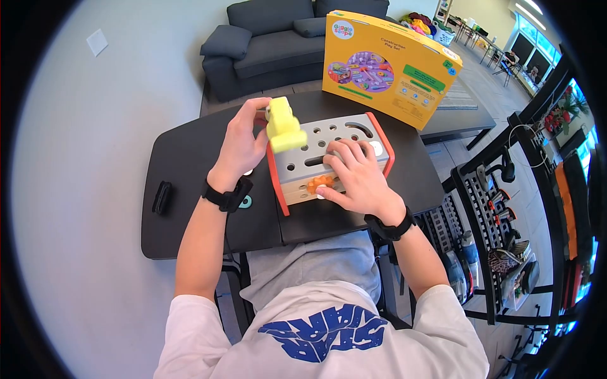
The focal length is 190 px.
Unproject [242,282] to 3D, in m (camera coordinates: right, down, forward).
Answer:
(-0.224, 0.312, 0.594)

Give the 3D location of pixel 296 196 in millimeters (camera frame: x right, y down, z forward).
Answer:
(-22, 7, 399)

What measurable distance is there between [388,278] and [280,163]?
52.3cm

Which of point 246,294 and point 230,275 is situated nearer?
point 246,294

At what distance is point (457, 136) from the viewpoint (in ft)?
3.79

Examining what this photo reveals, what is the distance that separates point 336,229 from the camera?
50.5cm

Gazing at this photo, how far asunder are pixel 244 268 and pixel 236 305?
14.1cm

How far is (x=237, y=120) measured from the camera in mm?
265

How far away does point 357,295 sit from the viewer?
0.39 m

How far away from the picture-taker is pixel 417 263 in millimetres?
307

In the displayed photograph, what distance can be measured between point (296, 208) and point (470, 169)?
885mm

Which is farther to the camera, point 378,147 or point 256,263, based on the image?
point 256,263

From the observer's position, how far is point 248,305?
1.820 feet

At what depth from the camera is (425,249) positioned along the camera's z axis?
0.30m

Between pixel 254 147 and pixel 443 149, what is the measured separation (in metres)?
1.68

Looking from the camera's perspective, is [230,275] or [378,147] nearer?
[378,147]

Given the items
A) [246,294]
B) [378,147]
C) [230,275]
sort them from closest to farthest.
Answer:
[378,147] < [246,294] < [230,275]

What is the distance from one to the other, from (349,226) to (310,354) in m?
0.35

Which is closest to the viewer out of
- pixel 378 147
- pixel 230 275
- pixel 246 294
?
pixel 378 147

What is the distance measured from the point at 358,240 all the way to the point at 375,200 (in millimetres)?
230

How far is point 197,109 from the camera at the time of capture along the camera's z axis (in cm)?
136.2

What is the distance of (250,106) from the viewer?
25.5 centimetres

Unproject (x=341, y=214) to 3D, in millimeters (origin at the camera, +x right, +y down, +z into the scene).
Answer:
(89, 57, 508)
